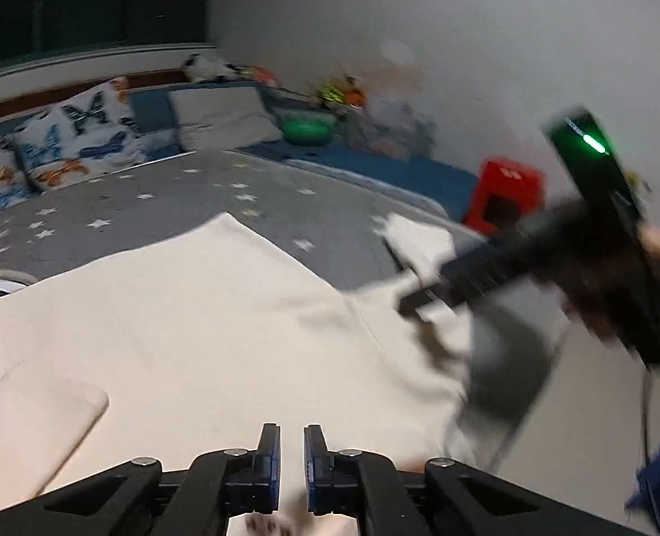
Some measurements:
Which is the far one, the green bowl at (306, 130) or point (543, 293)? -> The green bowl at (306, 130)
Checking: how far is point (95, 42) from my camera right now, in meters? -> 2.250 m
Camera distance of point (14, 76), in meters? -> 1.693 m
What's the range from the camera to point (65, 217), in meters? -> 0.434 m
